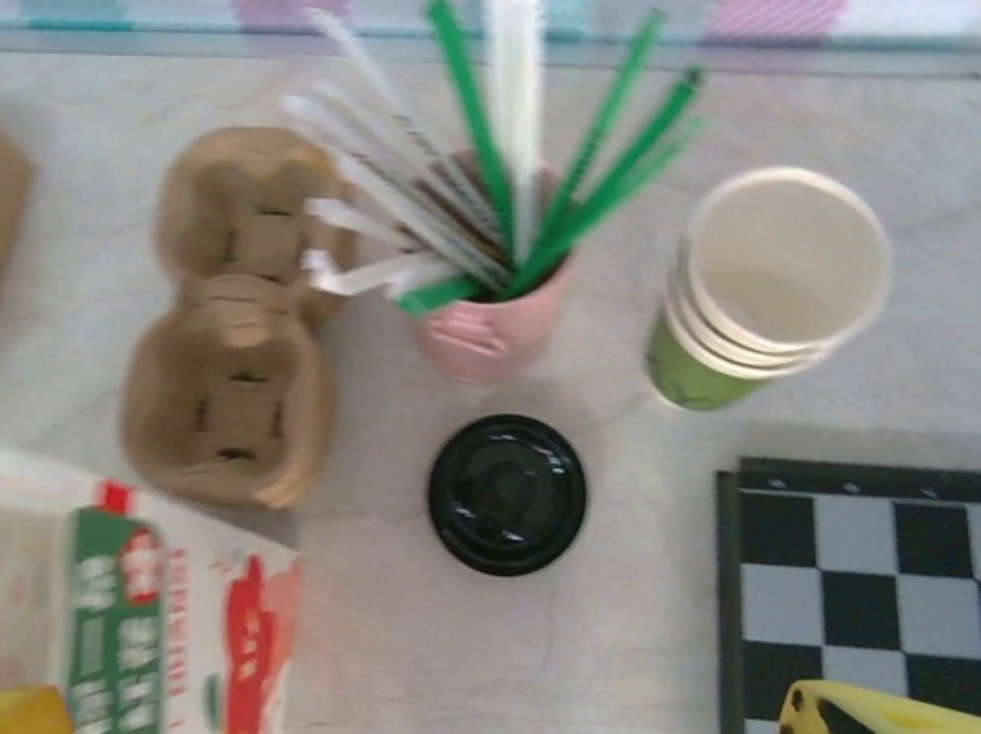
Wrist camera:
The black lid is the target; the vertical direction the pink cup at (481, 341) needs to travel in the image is down.
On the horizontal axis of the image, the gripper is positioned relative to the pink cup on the left.
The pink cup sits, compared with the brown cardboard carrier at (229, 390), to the right in the photo.
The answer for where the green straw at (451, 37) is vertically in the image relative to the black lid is up.
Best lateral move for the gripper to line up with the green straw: right.
